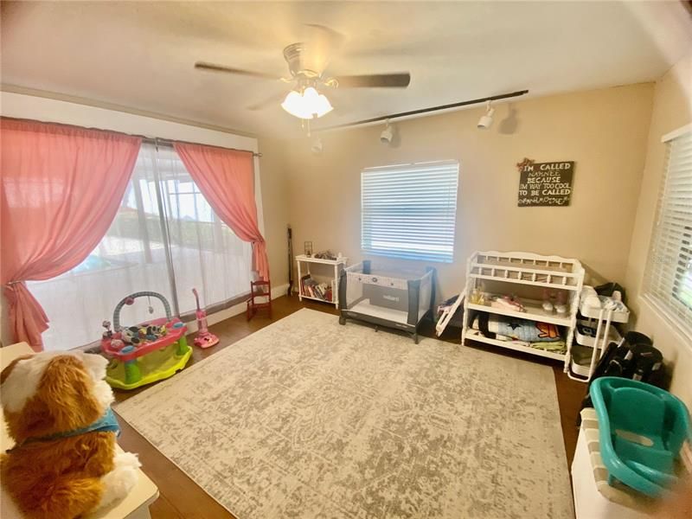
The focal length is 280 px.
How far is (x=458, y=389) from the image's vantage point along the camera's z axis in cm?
208

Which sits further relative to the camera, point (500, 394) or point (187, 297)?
point (187, 297)

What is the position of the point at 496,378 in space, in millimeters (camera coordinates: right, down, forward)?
(1199, 945, 2195)

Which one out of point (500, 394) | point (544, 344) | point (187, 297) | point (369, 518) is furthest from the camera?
point (187, 297)

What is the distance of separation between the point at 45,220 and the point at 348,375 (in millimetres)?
2526

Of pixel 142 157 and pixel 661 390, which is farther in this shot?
pixel 142 157

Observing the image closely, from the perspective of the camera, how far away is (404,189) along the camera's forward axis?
3234mm

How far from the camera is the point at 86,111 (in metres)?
2.15

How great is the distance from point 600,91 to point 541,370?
2306mm

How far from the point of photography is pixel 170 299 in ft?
9.49

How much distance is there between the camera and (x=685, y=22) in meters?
1.36

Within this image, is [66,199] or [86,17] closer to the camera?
[86,17]

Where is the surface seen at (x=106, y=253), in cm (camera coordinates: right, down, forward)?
(-203, -6, 235)

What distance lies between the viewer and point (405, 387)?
2117 millimetres

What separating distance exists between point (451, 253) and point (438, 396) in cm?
158

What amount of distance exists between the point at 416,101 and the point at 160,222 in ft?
8.72

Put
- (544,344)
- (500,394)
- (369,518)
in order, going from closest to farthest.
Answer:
(369,518)
(500,394)
(544,344)

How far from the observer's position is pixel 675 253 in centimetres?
173

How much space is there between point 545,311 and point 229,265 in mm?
3352

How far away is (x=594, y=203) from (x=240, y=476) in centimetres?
327

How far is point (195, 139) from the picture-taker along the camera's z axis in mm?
2881

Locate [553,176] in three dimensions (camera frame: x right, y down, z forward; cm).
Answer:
(184, -73, 245)

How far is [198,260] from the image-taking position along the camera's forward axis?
3.06 metres
